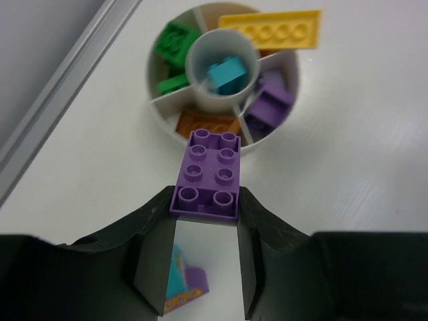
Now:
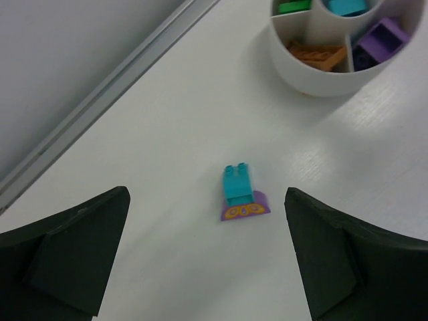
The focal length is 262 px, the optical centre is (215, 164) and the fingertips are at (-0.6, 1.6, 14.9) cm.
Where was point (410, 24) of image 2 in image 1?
[291, 82]
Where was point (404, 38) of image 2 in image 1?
[290, 100]
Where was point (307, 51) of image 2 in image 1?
[203, 121]
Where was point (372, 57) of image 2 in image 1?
[265, 122]
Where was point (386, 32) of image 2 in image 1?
[271, 97]
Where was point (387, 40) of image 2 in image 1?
[275, 102]
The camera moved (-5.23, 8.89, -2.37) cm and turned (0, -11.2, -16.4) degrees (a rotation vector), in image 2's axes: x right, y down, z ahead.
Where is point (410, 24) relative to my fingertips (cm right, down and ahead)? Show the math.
Match in image 1: (291, 82)
Lens distortion: small
With the camera's turn undone = (291, 82) rotated by (0, 11.2, 16.4) degrees = (373, 109)
Disparity in y = 109 − 24 = 85 px
Pixels from centre = 109 − 164 = -55 px
Depth = (focal length × move down − pixels from centre × move ahead) ÷ disparity = (262 × 8.89 − (-55) × (-2.37)) ÷ 85 = (2329.18 − 130.35) ÷ 85 = 2198.83 ÷ 85 = 25.9 cm
Right of the camera ≈ 19.5 cm
Down from the camera ≈ -14.0 cm
Offset = (right, down, depth) − fingertips = (19.5, -14.0, 25.9) − (-0.6, 1.6, 14.9) = (20.1, -15.6, 11.0) cm
Between the fingers? no
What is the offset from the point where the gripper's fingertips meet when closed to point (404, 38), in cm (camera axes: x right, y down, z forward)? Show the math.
Match in image 1: (290, 100)
Lens distortion: small
With the camera's turn undone = (290, 100) rotated by (0, 11.2, 16.4) degrees = (366, 128)
Disparity in y = 128 − 38 = 90 px
Pixels from centre = 128 − 164 = -36 px
Depth = (focal length × move down − pixels from centre × move ahead) ÷ disparity = (262 × 8.89 − (-36) × (-2.37)) ÷ 90 = (2329.18 − 85.32) ÷ 90 = 2243.86 ÷ 90 = 24.9 cm
Right of the camera ≈ 18.2 cm
Down from the camera ≈ -12.1 cm
Offset = (right, down, depth) − fingertips = (18.2, -12.1, 24.9) − (-0.6, 1.6, 14.9) = (18.8, -13.7, 10.0) cm
Between the fingers? no
